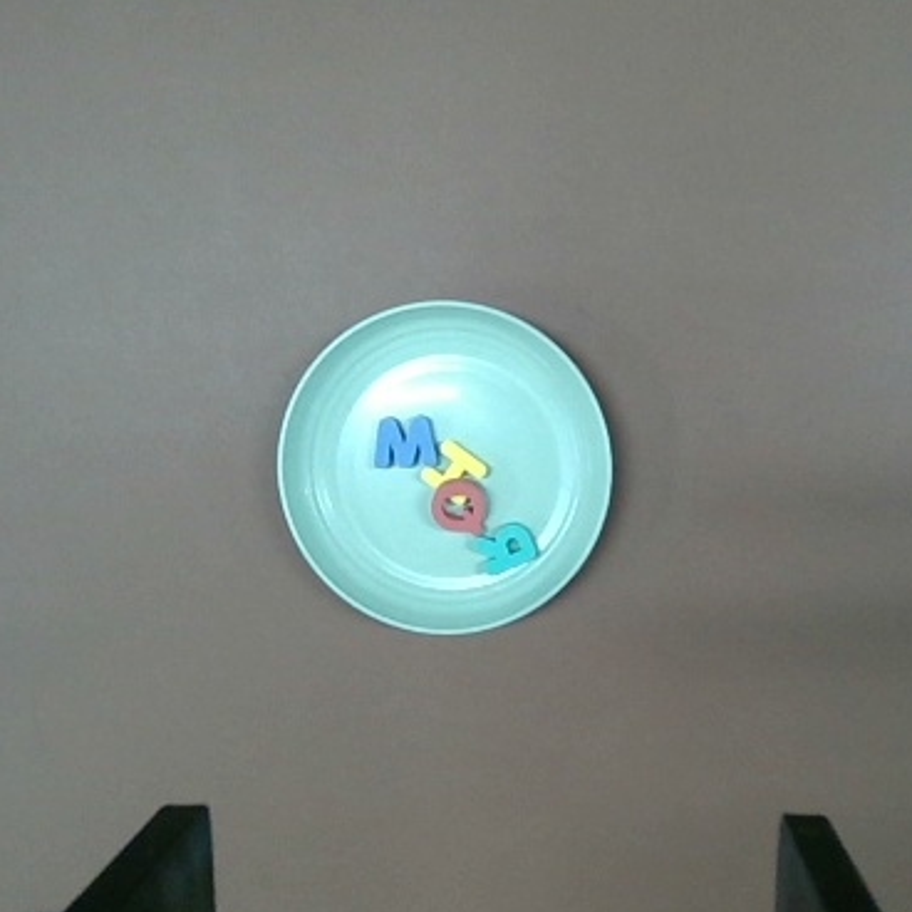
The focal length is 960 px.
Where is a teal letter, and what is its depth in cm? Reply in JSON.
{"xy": [511, 543], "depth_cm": 59.2}
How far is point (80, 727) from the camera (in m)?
0.62
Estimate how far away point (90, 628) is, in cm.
61.4
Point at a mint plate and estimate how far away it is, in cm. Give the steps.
Position in the image: (353, 566)
Endpoints: (278, 467), (613, 467)
Apparent size = 613 − 278 = 335 px
True size ≈ 20.0 cm
Distance = focal length × true size ÷ apparent size = 960 × 20.0 ÷ 335 = 57.3 cm
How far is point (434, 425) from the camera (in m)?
0.59
